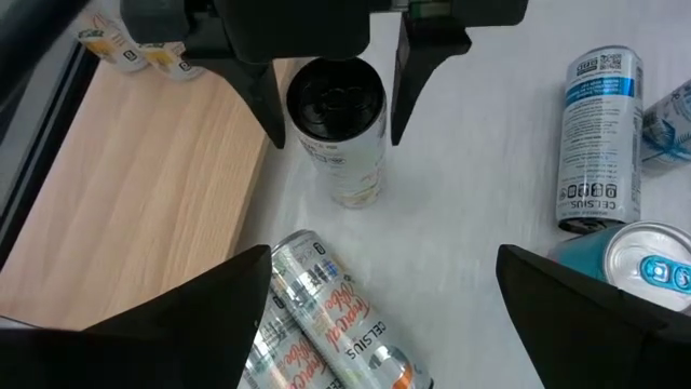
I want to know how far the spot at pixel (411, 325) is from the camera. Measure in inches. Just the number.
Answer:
12
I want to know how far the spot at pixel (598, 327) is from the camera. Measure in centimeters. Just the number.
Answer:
7
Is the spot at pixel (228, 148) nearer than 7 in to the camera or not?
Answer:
Nope
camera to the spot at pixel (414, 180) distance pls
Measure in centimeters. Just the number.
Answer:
34
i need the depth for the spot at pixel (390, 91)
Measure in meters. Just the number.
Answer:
0.37
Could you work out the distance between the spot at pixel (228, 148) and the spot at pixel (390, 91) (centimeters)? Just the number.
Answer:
17
